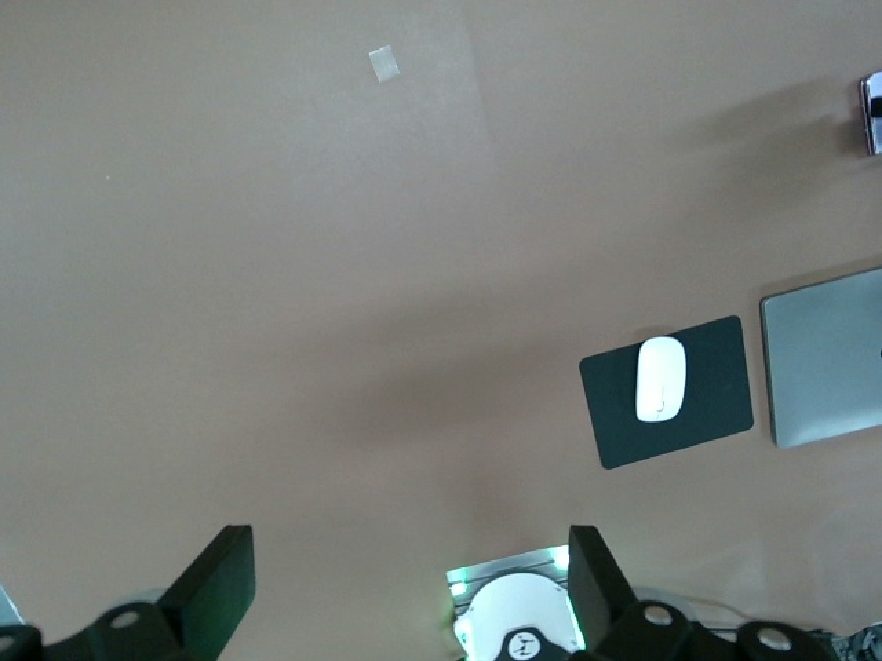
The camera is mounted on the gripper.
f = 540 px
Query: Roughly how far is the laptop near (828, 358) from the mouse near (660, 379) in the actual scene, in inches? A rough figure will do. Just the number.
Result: 9
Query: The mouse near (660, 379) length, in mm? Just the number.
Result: 109
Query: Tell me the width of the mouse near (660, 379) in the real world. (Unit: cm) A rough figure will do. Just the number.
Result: 6
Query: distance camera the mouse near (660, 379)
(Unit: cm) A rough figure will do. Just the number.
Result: 66
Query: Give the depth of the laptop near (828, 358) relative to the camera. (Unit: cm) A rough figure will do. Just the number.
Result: 67
